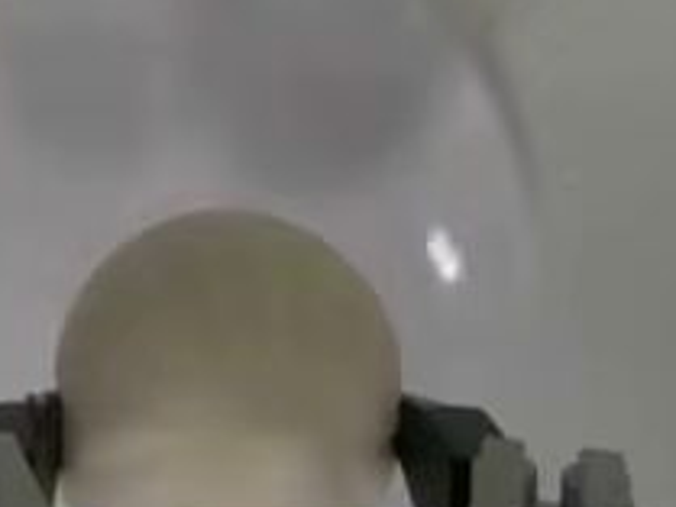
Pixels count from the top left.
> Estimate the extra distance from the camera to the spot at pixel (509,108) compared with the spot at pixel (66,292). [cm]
4.8cm.
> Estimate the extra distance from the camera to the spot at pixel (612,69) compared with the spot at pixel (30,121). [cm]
7.7cm.
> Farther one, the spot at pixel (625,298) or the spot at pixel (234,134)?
The spot at pixel (625,298).
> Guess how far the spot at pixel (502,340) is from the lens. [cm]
36.9cm.
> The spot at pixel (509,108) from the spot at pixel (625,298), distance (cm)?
7.8cm.
